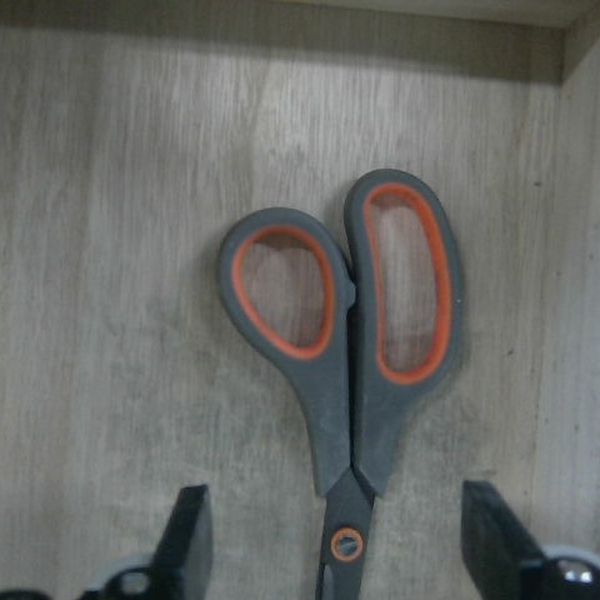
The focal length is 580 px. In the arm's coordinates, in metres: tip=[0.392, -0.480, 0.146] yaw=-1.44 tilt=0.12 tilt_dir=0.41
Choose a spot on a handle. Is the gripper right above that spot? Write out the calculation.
Handle: at (386, 390)
Where the gripper would land: (332, 484)
Gap right in the picture ≈ 0.018 m
Gap up in the picture ≈ 0.030 m
Picture right, in the arm's axes = (cos(yaw), sin(yaw)) = (cos(-1.44), sin(-1.44)) = (0.130, -0.991)
Picture up, in the arm's axes = (-sin(yaw), cos(yaw)) = (0.991, 0.130)
Move = gap right · picture right + gap up · picture up = 0.018 · (0.130, -0.991) + 0.030 · (0.991, 0.130) = (0.032, -0.014) m
Goal = tip + move = (0.392, -0.480) + (0.032, -0.014) = (0.424, -0.494) m
Distance to move = √(0.032² + (-0.014)²) = 0.035 m
Lined up (within 0.02 m)? 0.035 ≥ 0.02, so no
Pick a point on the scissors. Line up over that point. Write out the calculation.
Scissors: at (356, 399)
Where the gripper would land: (332, 484)
Gap right in the picture ≈ 0.009 m
Gap up in the picture ≈ 0.027 m
Picture right, in the arm's axes = (cos(yaw), sin(yaw)) = (cos(-1.44), sin(-1.44)) = (0.130, -0.991)
Picture up, in the arm's axes = (-sin(yaw), cos(yaw)) = (0.991, 0.130)
Move = gap right · picture right + gap up · picture up = 0.009 · (0.130, -0.991) + 0.027 · (0.991, 0.130) = (0.028, -0.005) m
Goal = tip + move = (0.392, -0.480) + (0.028, -0.005) = (0.420, -0.485) m
Distance to move = √(0.028² + (-0.005)²) = 0.028 m
Lined up already (within 0.02 m)? 0.028 ≥ 0.02, so no
